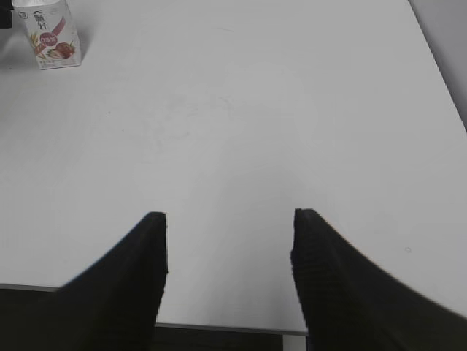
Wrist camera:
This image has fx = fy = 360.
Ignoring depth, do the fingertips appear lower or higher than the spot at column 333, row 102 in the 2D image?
Lower.

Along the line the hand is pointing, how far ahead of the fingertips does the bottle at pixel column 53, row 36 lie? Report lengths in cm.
Around 37.1 cm.

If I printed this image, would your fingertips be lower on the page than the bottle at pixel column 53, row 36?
Yes.

